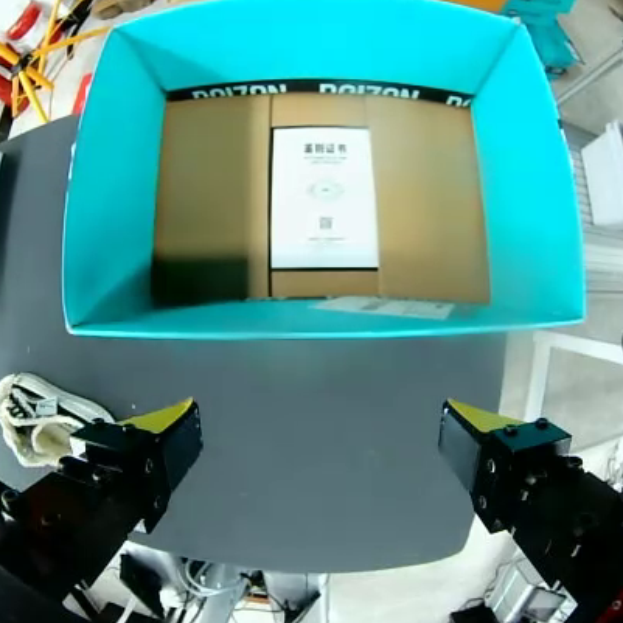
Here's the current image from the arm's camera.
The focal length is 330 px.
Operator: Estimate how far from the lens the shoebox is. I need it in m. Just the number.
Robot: 0.25
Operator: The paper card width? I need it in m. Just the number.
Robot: 0.11
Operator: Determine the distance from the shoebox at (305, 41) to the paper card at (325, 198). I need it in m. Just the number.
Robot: 0.17
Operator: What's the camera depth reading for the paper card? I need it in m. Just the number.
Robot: 0.34
